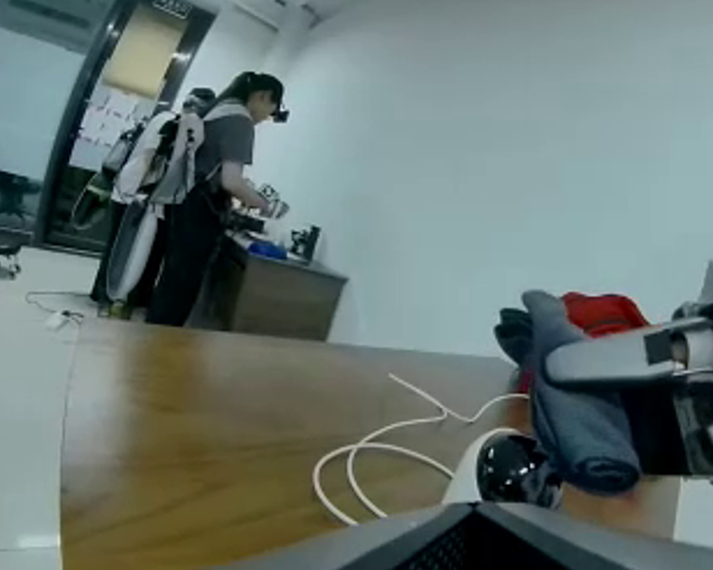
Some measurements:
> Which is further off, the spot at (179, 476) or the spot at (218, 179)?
the spot at (218, 179)
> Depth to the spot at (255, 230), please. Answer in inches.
101.2 inches
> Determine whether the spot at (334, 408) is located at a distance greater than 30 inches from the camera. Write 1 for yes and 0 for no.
0
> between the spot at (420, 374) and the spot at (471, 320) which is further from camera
the spot at (471, 320)
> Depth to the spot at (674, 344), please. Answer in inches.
5.7 inches
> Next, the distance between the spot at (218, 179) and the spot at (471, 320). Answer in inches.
47.6 inches
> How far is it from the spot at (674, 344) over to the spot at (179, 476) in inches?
13.4 inches
